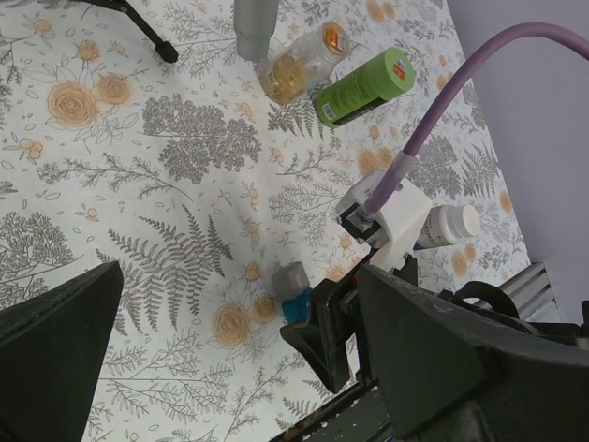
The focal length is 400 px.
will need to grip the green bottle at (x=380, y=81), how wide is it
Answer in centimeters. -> 4.6 cm
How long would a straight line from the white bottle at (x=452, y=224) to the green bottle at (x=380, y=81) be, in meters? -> 0.192 m
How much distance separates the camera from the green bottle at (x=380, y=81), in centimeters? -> 41.8 cm
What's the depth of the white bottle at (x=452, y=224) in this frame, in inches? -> 18.7 in
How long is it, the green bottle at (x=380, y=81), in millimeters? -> 115 mm
